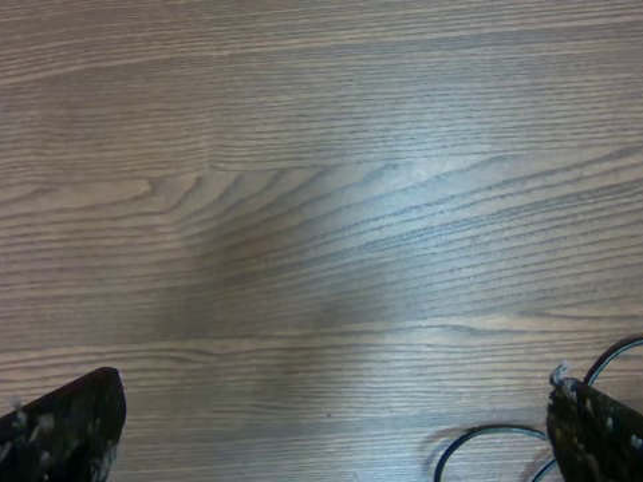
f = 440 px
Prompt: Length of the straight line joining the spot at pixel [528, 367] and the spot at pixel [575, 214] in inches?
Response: 4.8 inches

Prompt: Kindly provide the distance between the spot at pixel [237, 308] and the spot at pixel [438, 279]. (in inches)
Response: 6.0 inches

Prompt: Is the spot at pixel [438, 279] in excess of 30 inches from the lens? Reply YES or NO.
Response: NO

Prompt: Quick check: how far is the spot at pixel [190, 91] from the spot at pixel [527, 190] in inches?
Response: 10.4 inches

